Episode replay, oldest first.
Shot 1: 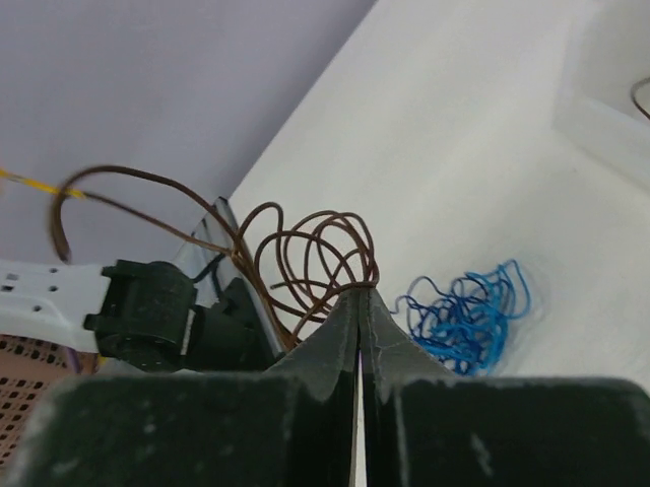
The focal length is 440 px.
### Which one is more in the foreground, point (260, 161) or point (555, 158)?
point (555, 158)

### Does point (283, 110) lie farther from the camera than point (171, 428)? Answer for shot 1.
yes

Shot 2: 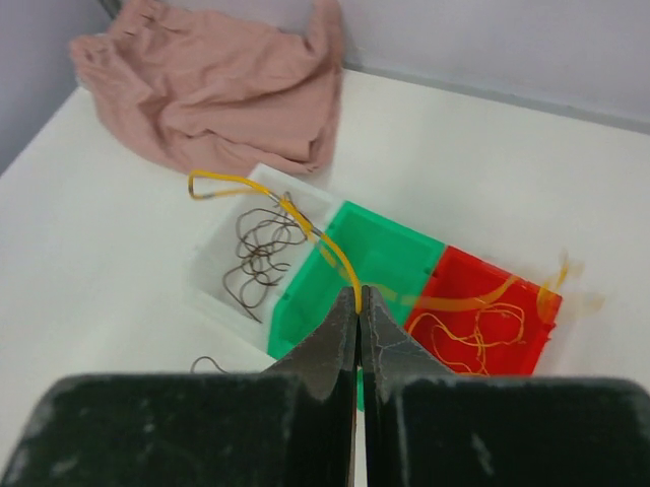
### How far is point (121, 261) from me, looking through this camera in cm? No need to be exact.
60

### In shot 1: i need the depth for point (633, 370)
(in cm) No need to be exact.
21

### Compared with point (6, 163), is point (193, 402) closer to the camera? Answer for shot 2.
yes

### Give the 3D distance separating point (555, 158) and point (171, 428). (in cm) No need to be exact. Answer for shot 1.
32

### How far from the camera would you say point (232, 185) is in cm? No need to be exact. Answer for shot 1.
72

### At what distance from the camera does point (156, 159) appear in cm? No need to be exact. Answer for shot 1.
66

